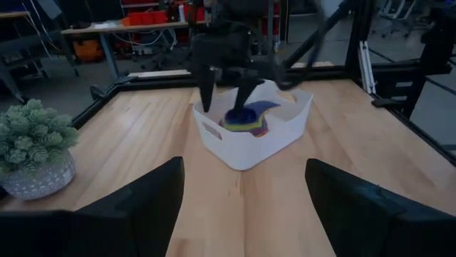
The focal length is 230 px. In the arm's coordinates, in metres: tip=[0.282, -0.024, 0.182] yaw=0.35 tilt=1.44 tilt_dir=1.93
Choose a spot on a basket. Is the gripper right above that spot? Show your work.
Basket: pixel (249, 143)
Going straight down, the gripper lands: below the image
Offset right in the image: about 0.013 m
Offset up in the image: about 0.218 m
Image right, in the arm's axes = (cos(yaw), sin(yaw)) = (cos(0.35), sin(0.35)) = (0.939, 0.343)
Image up, in the arm's axes = (-sin(yaw), cos(yaw)) = (-0.343, 0.939)
Move = offset right * image right + offset up * image up = 0.013 * (0.939, 0.343) + 0.218 * (-0.343, 0.939) = (-0.063, 0.209) m
New position = tip + move = (0.282, -0.024) + (-0.063, 0.209) = (0.219, 0.185) m
Distance to move = sqrt((-0.063)^2 + 0.209^2) = 0.218 m
Lined up (within 0.02 m)? 0.218 >= 0.02, so no
